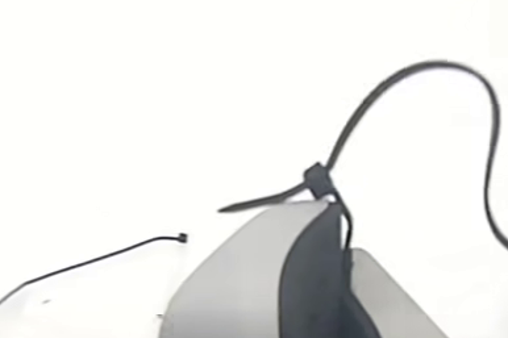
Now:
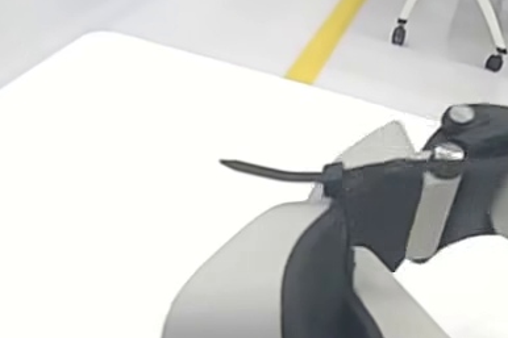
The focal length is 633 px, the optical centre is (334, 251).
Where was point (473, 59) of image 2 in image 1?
out of view
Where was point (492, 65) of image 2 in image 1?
out of view
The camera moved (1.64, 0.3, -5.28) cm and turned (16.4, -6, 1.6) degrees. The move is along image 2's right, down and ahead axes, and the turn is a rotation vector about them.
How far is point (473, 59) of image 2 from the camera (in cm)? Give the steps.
In image 1: out of view, so can't triangulate
Depth by eye ≈ 241.2 cm
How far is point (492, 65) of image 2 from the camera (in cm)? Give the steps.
In image 1: out of view, so can't triangulate
Depth by eye ≈ 236.2 cm
